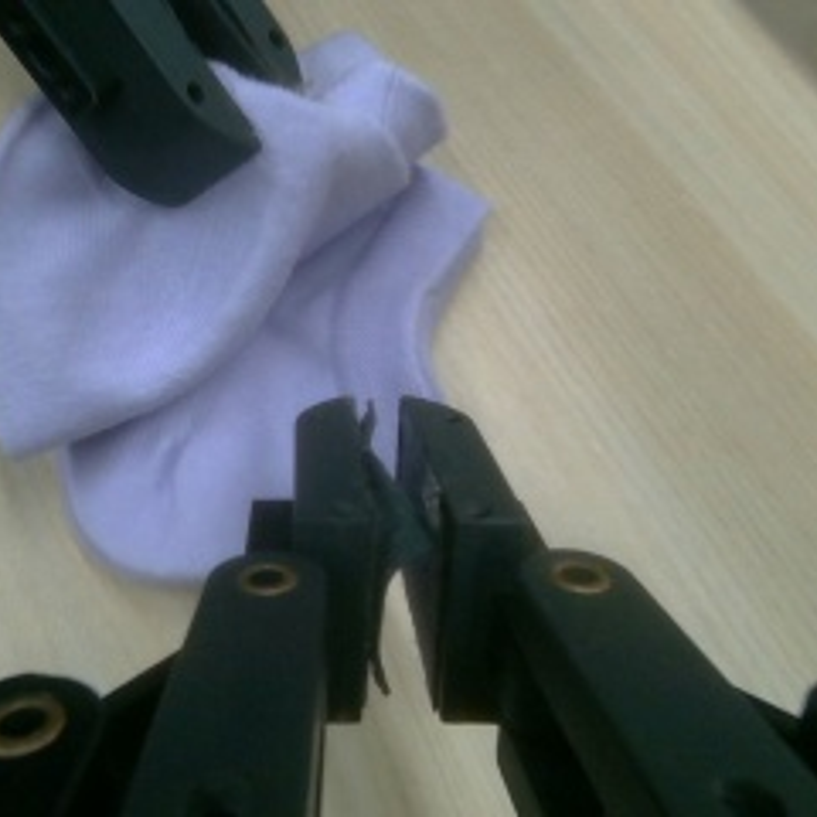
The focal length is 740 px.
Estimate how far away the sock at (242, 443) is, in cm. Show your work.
Real size ~ 8.8 cm
Endpoints: (101, 554), (456, 277)
Size in the image = sqrt((456 - 101)**2 + (554 - 277)**2) = 450 px
Distance = focal length * real size / size in the image = 740 * 8.8 / 450 = 14.5 cm
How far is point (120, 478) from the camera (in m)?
0.14
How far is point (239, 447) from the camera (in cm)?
13.0
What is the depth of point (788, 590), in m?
0.13
